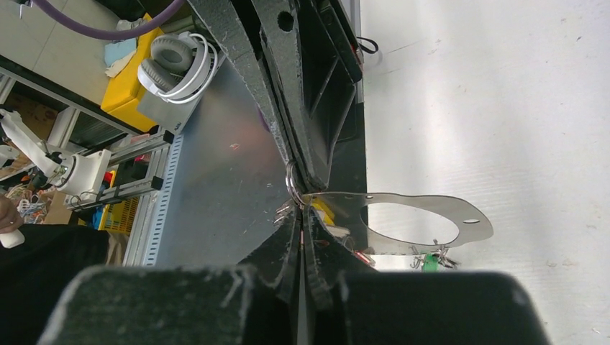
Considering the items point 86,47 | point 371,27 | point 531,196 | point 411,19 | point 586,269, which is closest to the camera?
point 586,269

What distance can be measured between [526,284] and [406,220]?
13.8 centimetres

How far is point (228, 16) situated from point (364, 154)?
337 mm

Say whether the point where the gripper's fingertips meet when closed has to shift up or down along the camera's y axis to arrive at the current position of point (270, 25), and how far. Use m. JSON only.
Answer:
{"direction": "up", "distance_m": 0.089}

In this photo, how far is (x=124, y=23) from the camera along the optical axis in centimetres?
241.8

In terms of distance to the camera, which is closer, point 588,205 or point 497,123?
point 588,205

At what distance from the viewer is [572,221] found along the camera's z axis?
30.8 centimetres

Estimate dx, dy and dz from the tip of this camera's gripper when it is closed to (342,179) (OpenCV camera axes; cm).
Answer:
(5.6, -1.1, 31.8)

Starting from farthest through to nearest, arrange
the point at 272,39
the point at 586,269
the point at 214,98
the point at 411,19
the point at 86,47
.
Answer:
1. the point at 86,47
2. the point at 214,98
3. the point at 411,19
4. the point at 586,269
5. the point at 272,39

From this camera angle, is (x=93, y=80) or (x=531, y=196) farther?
(x=93, y=80)

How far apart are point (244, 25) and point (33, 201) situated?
2.77m

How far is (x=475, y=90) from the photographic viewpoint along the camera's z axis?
16.12 inches

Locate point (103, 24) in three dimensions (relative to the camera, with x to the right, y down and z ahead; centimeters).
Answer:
(-156.2, -116.5, 238.1)

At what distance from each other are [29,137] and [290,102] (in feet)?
3.07

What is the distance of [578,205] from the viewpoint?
0.31 m

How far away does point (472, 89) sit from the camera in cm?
41.2

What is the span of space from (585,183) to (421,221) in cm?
16.7

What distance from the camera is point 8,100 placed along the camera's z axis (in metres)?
2.12

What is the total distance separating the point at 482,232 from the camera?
0.34 m

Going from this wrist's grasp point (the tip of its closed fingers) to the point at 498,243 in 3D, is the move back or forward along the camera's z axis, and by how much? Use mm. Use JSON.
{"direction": "forward", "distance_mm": 185}

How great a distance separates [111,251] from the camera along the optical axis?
2.988 ft

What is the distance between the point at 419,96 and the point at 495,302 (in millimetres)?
462

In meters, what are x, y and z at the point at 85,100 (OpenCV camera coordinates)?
(-1.603, -0.547, 2.245)

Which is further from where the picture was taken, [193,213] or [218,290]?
[193,213]

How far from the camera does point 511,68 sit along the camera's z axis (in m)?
0.39

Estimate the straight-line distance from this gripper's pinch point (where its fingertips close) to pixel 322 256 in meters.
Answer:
0.06

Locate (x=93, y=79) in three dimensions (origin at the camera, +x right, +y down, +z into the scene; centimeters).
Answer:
(-157.1, -71.0, 228.1)
